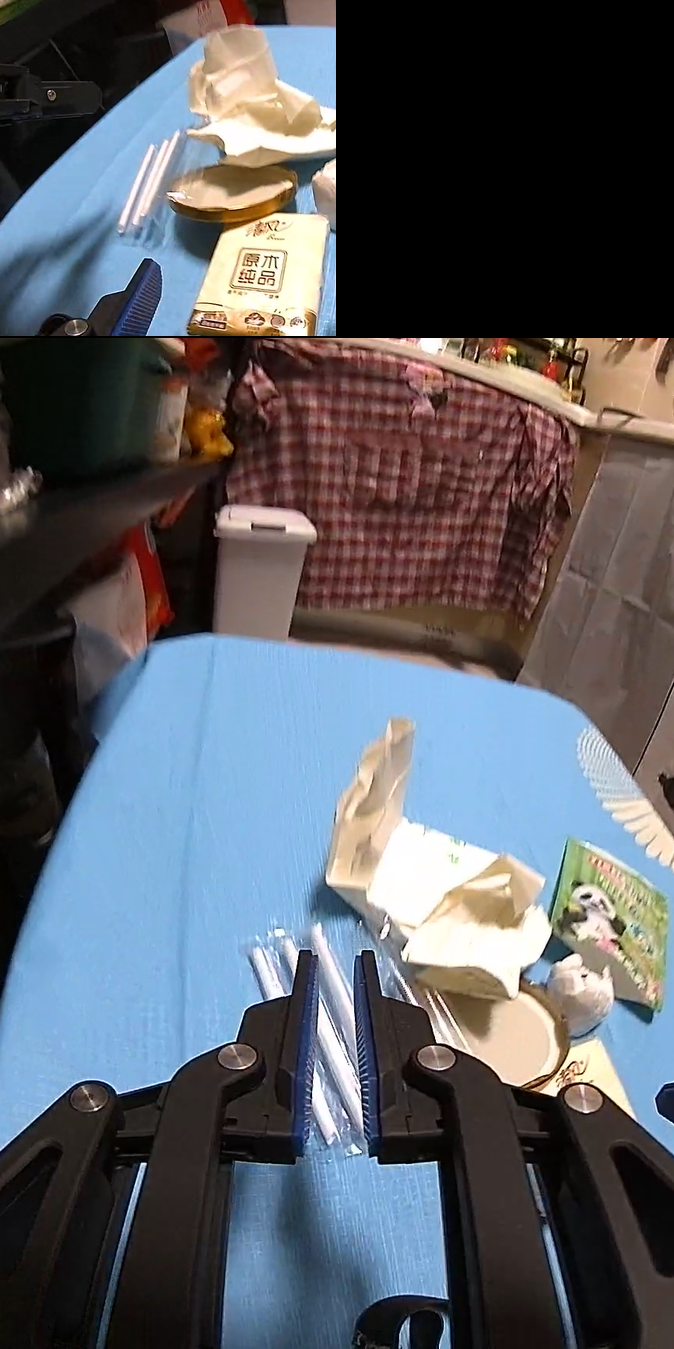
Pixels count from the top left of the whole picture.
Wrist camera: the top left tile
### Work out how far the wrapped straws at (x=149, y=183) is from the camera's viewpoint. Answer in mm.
About 227 millimeters

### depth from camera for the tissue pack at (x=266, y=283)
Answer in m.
About 0.125 meters

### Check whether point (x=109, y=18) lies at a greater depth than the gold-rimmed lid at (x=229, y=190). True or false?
True

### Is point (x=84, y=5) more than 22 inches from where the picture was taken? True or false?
False

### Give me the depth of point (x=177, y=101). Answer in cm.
About 33.8 centimeters

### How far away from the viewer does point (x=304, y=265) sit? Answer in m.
About 0.125 meters

